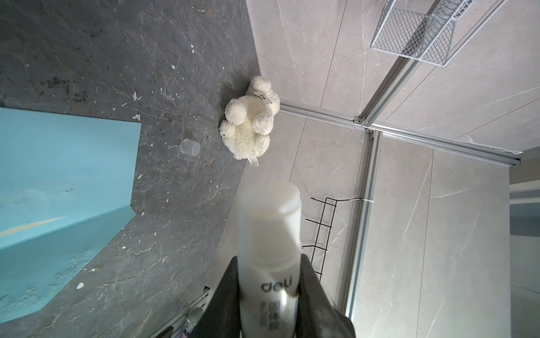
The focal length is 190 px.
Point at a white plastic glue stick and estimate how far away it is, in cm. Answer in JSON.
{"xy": [270, 203], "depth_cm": 6.2}
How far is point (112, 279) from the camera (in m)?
0.270
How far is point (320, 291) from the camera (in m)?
0.072
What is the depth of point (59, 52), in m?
0.161
